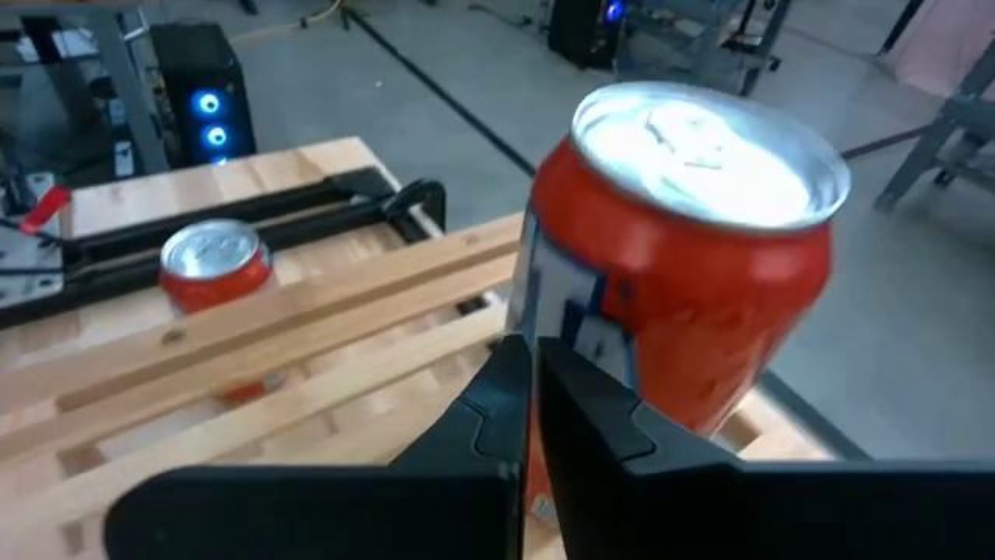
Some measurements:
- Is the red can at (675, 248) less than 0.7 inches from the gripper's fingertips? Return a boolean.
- False
